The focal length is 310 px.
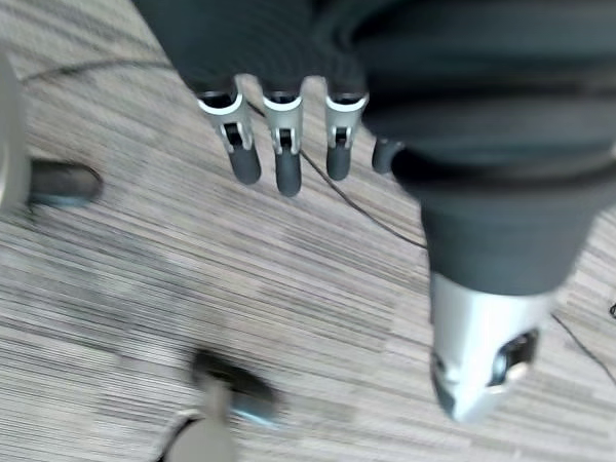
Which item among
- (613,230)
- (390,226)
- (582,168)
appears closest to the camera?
(582,168)

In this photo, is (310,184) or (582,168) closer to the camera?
(582,168)

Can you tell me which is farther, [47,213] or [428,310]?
[428,310]

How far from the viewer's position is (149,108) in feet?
1.74

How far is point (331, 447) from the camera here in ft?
2.11

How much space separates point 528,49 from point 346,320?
2.065ft

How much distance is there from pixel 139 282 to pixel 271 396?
317mm

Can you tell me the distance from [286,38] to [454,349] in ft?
0.30

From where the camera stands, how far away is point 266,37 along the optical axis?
83 millimetres

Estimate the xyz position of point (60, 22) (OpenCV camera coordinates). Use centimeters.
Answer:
(-37.2, -31.4, 49.4)

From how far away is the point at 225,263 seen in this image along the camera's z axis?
1.863ft

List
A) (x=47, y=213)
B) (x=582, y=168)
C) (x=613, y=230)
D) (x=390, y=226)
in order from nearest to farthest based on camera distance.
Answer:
1. (x=582, y=168)
2. (x=47, y=213)
3. (x=390, y=226)
4. (x=613, y=230)

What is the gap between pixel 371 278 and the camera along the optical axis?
0.65 meters

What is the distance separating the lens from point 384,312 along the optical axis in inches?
26.01

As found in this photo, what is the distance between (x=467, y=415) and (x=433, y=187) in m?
0.08

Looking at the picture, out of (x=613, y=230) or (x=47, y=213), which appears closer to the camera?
(x=47, y=213)

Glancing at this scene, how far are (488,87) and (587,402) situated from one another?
3.952 ft

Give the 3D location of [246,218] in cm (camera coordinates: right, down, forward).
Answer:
(-11.1, -2.3, 57.6)

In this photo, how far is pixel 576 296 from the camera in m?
0.81

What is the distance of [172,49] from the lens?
8.5 cm

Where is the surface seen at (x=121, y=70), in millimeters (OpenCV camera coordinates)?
(-293, -253, 517)

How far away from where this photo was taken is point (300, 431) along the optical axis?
2.042 feet

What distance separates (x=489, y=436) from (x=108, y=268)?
0.92 metres
